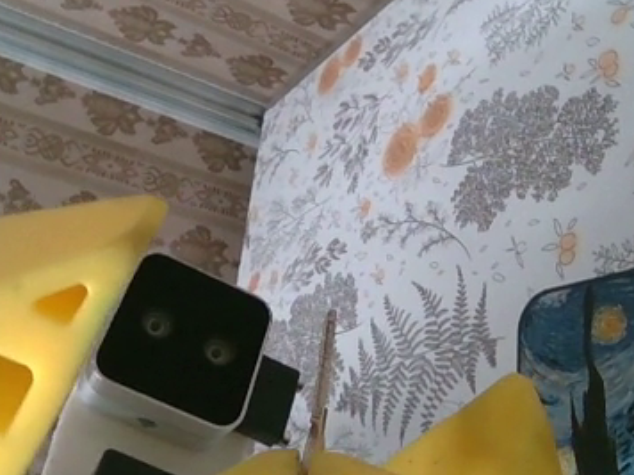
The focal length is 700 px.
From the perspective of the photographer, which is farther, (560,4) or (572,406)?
(560,4)

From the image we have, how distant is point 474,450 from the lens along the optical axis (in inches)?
4.46

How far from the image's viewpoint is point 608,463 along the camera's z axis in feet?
0.692

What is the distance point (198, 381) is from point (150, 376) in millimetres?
13

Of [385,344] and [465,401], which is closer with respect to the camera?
[465,401]

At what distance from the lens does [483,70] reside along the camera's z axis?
44.9cm

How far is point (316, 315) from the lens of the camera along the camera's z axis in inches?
21.85

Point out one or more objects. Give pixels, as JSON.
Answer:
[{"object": "key", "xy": [323, 379]}]

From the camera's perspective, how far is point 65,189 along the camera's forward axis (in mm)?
745

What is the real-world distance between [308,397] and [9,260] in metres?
0.455

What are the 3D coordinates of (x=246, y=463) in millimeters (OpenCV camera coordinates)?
(-9, 28, 87)

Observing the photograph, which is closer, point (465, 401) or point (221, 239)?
point (465, 401)

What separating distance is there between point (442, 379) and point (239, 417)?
0.242m

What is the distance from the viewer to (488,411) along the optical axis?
0.380ft

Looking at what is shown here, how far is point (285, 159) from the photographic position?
2.295 feet

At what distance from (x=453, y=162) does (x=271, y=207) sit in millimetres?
282

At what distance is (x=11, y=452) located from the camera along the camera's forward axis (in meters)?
0.088

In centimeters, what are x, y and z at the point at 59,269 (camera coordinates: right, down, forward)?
(-3.2, 0.4, 8.6)
